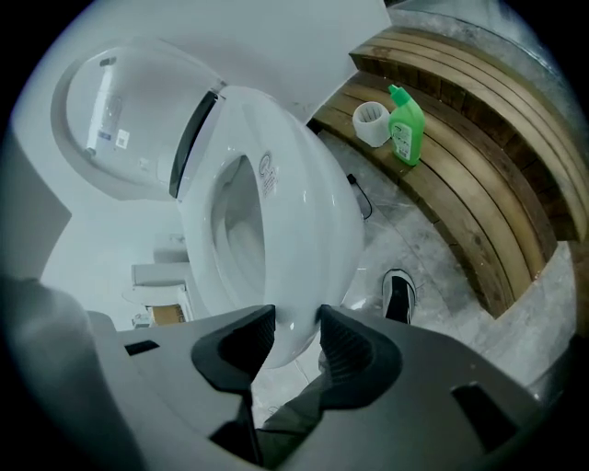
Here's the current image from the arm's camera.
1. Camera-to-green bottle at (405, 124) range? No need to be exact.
About 194 millimeters
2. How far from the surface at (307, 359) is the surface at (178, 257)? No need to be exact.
About 1073 millimeters
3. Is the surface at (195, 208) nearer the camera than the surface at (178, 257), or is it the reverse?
The surface at (195, 208)
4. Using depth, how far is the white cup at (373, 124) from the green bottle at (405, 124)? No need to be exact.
About 122 millimeters
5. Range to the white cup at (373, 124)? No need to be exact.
About 290 millimeters
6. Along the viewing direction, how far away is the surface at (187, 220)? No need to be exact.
About 299 millimeters
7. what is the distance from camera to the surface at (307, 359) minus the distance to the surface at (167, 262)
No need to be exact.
About -188 millimeters
